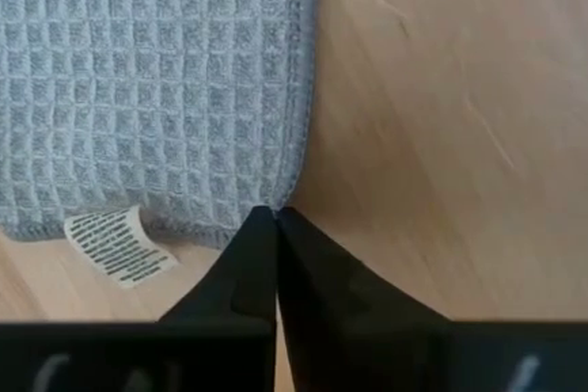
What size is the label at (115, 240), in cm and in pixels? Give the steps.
True size ≈ 2.2 cm
Edges: (95, 213), (144, 280)
Size in pixels = √((144 − 95)² + (280 − 213)²) = 83 px
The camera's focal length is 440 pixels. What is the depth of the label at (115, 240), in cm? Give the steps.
Distance = focal length × true size ÷ size in pixels = 440 × 2.2 ÷ 83 = 11.7 cm
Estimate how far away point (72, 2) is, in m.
0.108
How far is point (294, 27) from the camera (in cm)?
9.3
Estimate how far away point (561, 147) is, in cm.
8.4
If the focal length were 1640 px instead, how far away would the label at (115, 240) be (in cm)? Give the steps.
Distance = focal length × true size ÷ size in pixels = 1640 × 2.2 ÷ 83 = 43.5 cm
